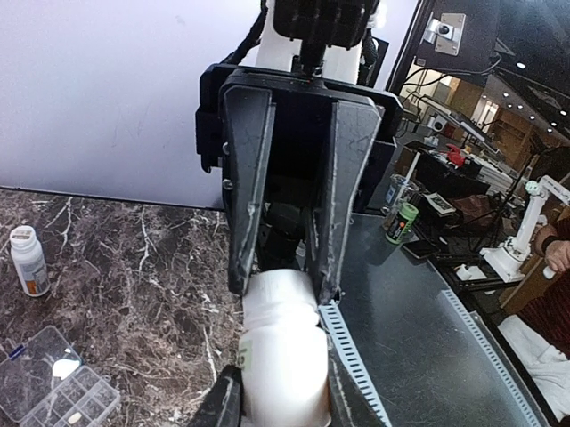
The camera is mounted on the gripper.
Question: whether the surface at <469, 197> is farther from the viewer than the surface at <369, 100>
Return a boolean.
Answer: true

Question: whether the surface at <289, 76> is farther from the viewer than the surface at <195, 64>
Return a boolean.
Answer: false

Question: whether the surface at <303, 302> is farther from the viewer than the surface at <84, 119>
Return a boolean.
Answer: false

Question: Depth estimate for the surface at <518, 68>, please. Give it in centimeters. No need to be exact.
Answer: approx. 349 centimetres

